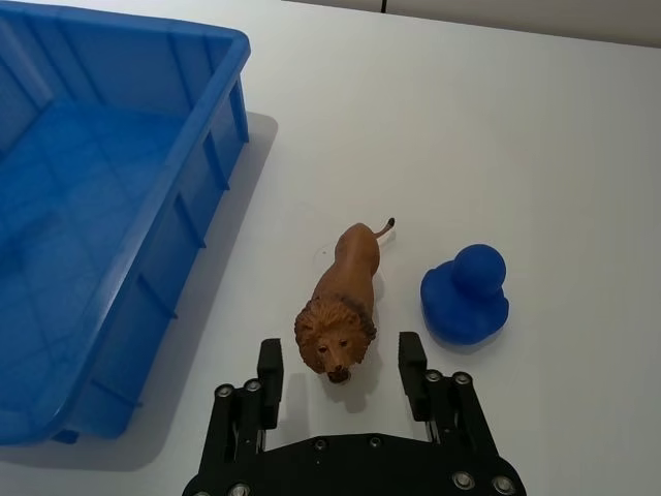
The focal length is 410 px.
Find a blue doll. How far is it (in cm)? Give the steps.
Position in the image: (468, 296)
Edges: (460, 251), (468, 345)
Span in the image = √((468 − 460)² + (345 − 251)²) = 94 px
Real span ≈ 4.7 cm
Distance from the camera = focal length × real span ÷ span in the image = 410 × 4.7 ÷ 94 = 20.5 cm
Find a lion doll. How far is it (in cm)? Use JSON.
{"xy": [345, 300], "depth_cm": 16.7}
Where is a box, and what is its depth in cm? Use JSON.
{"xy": [231, 47], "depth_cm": 23.9}
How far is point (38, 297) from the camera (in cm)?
22.3
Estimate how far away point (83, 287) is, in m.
0.227
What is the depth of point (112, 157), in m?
0.281
